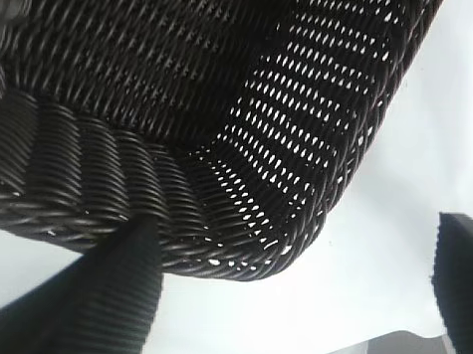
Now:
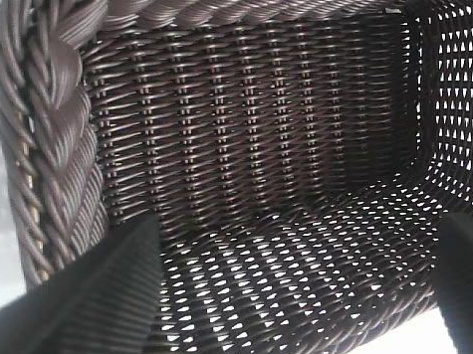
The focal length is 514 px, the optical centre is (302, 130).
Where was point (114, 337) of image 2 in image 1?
on the gripper
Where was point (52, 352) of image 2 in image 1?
on the gripper
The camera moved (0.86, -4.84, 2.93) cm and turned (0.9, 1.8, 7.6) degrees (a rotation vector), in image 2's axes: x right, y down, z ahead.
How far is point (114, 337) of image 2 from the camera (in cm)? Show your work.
In image 1: it moves with the camera, so can't triangulate
Depth ≈ 9.0 cm
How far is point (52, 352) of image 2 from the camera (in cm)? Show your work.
In image 1: it moves with the camera, so can't triangulate
Depth ≈ 6.7 cm
